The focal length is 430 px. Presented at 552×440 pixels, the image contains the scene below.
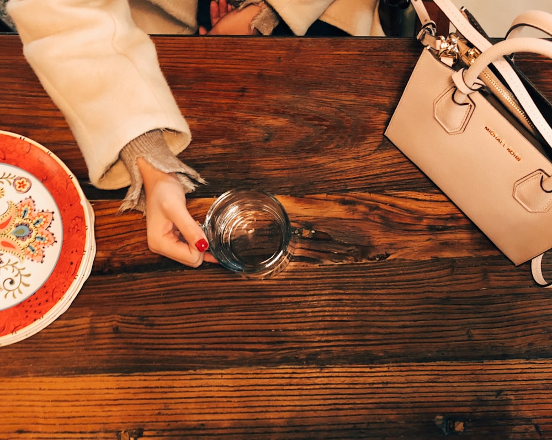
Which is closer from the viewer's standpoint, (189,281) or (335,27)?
(189,281)

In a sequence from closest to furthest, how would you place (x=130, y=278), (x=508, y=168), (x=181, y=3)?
(x=508, y=168) → (x=130, y=278) → (x=181, y=3)

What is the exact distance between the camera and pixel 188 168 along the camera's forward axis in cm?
66

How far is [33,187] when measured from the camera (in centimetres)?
64

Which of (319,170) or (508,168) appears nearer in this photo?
(508,168)

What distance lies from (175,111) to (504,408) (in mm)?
625

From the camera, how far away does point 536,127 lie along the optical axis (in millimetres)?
482

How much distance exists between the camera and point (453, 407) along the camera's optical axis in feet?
1.89

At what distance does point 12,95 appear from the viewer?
709 mm

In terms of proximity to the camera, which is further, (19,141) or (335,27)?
(335,27)

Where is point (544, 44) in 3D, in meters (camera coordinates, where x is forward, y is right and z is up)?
(0.43, 0.27, 0.18)

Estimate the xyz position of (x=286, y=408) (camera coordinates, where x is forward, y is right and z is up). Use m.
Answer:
(0.58, 0.01, -0.25)

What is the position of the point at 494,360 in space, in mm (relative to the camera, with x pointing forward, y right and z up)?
(591, 300, -192)

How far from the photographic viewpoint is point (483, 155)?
561 millimetres

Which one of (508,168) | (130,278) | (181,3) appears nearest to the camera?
(508,168)

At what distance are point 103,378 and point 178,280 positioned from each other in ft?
0.55

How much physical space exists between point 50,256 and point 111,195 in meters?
0.13

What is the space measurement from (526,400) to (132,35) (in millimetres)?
768

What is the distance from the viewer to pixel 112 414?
0.59 meters

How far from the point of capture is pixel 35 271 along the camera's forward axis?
2.02 feet

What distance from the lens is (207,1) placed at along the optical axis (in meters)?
0.94

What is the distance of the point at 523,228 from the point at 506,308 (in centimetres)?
12

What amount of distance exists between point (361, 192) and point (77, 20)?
48 cm
